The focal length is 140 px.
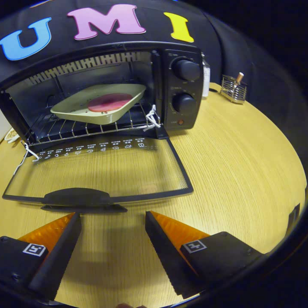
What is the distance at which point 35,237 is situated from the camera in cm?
5.8

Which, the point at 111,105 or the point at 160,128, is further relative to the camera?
the point at 160,128

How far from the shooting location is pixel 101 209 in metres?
0.157

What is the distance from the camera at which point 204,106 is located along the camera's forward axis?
15.34 inches

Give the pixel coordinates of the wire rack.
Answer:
(72,128)

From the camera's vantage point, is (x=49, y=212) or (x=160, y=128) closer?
(x=49, y=212)

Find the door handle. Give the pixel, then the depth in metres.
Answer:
[77, 197], 0.120 metres

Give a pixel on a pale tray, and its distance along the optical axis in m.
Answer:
[85,112], 0.190 m

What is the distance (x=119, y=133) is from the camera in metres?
0.244

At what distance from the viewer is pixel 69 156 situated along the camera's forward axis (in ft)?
0.708

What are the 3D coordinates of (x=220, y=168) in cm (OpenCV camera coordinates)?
(11.8, 2.6, 22.4)

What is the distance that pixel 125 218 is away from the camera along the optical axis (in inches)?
6.19

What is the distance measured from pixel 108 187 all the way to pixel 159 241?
11.5 centimetres

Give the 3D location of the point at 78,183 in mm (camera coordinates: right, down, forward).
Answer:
(-110, 51, 180)

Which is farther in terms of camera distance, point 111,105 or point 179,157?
point 179,157

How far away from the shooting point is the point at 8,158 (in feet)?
0.665

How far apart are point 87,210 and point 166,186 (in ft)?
0.378

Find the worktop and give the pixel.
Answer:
(239, 171)

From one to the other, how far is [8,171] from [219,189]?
41.1 centimetres

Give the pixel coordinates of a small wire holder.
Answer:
(234, 89)

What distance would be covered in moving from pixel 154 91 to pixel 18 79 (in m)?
0.197

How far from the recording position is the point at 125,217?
15.8 cm
